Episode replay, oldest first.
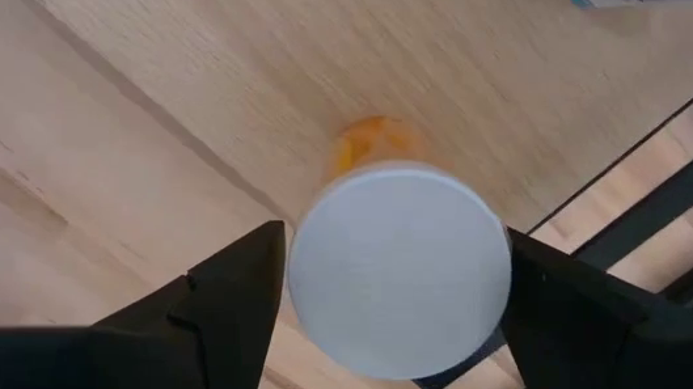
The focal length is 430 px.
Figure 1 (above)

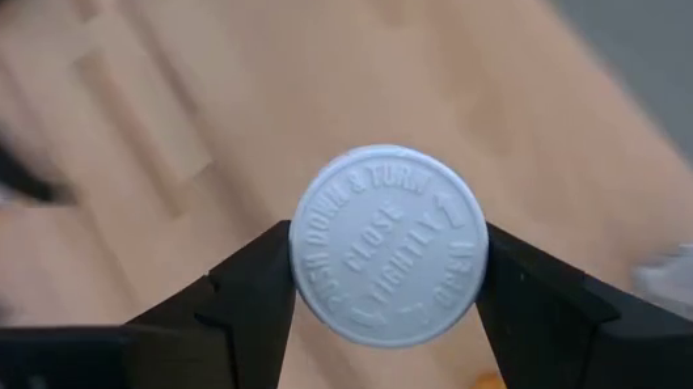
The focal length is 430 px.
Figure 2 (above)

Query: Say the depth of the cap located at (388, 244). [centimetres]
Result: about 9.1 centimeters
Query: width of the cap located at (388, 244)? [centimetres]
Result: about 4.2 centimeters
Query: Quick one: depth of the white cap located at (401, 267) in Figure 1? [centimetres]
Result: about 7.9 centimeters
